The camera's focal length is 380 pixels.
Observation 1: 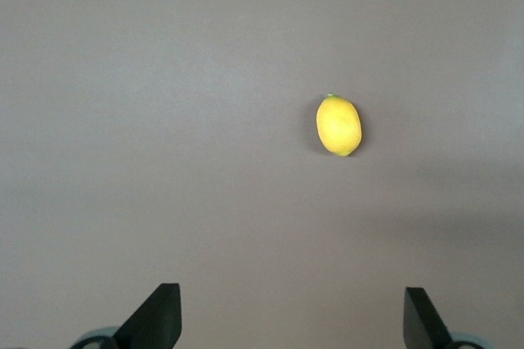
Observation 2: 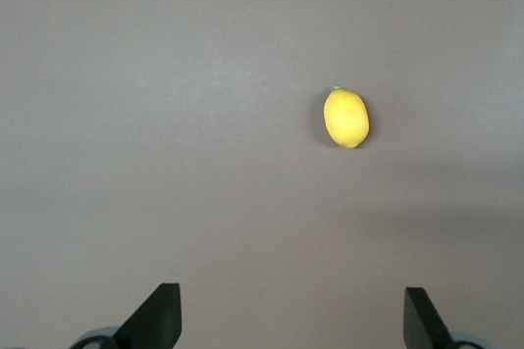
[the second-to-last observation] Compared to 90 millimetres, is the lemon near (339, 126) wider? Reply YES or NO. NO
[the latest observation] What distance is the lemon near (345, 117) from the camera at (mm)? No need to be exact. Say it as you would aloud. five hundred thirty-six millimetres
